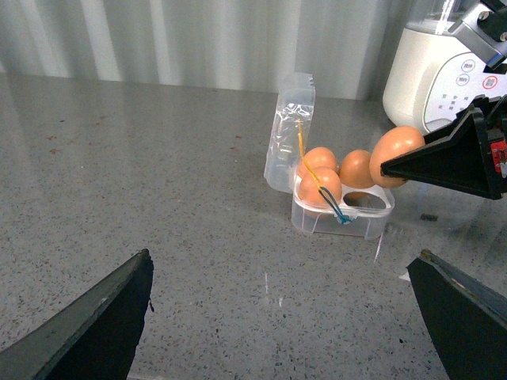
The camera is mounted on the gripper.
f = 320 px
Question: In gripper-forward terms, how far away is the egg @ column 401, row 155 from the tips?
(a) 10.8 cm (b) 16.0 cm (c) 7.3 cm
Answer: b

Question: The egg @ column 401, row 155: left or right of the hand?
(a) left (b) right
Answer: b

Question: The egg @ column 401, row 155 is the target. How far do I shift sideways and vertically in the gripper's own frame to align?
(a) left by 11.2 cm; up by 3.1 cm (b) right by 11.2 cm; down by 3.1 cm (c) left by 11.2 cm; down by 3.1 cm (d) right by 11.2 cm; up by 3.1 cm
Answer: b

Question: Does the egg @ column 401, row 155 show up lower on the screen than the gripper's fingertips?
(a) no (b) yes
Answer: a

